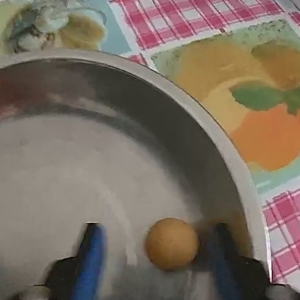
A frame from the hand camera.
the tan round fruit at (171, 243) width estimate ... 0.025 metres
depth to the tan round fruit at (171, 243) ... 0.146 metres
